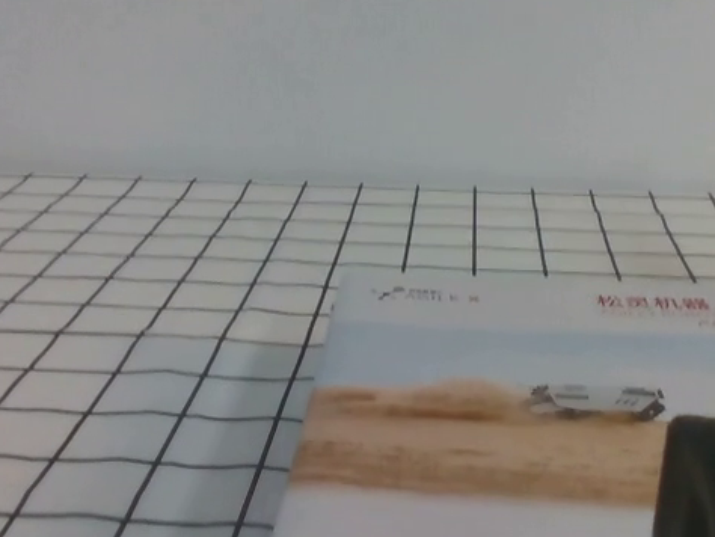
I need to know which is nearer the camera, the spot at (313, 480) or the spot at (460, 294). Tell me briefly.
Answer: The spot at (313, 480) is nearer the lens.
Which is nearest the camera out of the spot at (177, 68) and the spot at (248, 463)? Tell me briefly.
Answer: That's the spot at (248, 463).
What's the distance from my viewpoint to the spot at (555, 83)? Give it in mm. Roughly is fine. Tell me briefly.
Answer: The camera is 741 millimetres from the spot at (555, 83).
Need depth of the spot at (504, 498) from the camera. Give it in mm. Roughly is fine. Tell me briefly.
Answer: Close to 297 millimetres.
